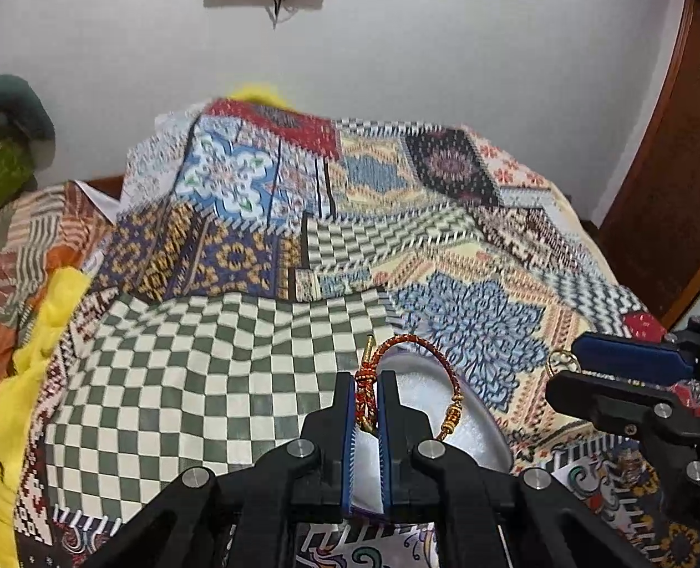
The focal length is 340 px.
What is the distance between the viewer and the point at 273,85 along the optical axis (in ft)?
3.534

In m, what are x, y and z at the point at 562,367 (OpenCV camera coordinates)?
(0.155, 0.061, 0.210)

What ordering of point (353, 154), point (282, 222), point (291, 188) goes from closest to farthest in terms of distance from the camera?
point (282, 222), point (291, 188), point (353, 154)

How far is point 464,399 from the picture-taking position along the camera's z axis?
181 millimetres

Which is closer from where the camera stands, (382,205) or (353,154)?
(382,205)

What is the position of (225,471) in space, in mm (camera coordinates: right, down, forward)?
(-73, 106, 164)

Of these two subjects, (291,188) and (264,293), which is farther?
(291,188)

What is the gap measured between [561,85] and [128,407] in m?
1.835

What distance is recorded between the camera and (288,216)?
1.321ft

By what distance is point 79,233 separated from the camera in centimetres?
57.8

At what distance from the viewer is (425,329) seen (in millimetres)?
247

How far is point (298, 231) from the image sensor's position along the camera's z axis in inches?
15.59

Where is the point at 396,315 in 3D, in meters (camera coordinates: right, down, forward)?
(0.035, 0.024, 0.257)

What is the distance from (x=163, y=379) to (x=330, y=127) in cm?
60.5

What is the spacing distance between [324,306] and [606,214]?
2.228 m

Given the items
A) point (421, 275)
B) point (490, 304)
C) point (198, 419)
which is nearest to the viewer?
point (198, 419)

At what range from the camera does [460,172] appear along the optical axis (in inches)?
23.65

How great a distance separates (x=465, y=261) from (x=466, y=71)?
122.9 centimetres

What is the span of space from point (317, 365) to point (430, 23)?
1.325 metres

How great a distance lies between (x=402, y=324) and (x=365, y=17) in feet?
3.967

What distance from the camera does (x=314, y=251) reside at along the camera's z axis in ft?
1.233

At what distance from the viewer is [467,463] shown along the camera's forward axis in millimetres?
70

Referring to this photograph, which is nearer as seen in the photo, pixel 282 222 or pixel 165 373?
pixel 165 373
